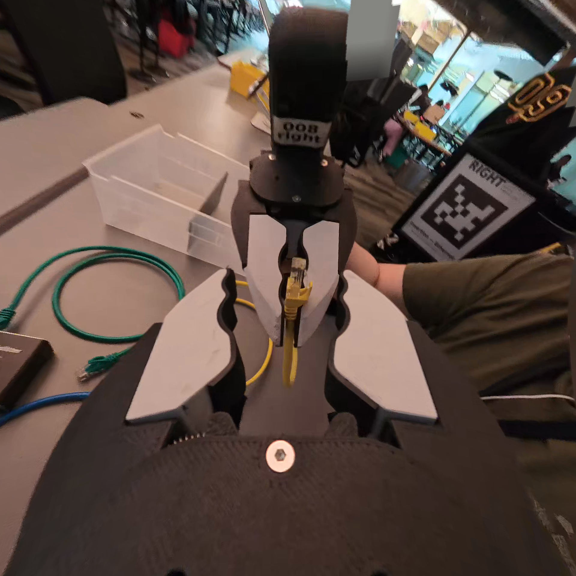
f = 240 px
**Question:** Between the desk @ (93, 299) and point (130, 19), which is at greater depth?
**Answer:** Point (130, 19)

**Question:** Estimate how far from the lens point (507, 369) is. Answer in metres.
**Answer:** 0.291 metres

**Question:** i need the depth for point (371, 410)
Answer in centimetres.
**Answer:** 6.3 centimetres

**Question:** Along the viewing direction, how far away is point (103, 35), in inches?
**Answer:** 32.1 inches

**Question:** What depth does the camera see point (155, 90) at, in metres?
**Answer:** 0.870 metres

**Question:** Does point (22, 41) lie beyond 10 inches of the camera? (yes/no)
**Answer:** Yes

